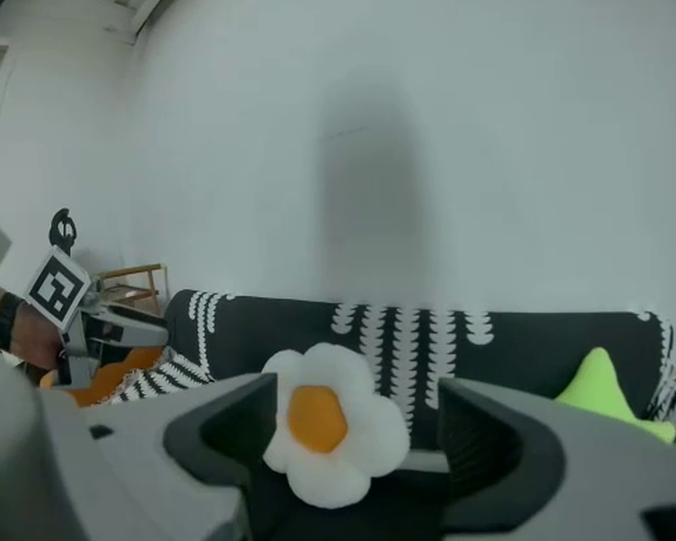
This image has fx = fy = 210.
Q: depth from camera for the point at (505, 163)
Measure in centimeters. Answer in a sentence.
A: The camera is 27.9 centimeters from the point at (505, 163).
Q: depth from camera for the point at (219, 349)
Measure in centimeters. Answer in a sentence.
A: The camera is 58.1 centimeters from the point at (219, 349).
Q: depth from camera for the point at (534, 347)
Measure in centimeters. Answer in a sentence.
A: The camera is 25.0 centimeters from the point at (534, 347).
